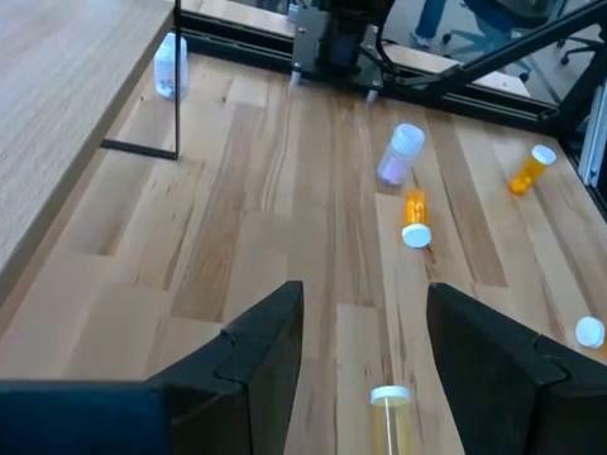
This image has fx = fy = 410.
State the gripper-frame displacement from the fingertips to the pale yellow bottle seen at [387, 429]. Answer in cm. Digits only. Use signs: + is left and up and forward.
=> (-2.6, -17.0, 12.3)
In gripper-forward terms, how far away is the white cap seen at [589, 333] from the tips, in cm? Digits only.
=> 21.7
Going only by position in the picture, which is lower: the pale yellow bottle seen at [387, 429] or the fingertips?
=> the pale yellow bottle seen at [387, 429]
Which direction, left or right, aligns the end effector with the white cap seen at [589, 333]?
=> right
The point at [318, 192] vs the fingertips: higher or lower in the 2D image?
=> higher
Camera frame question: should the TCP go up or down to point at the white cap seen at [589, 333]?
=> down
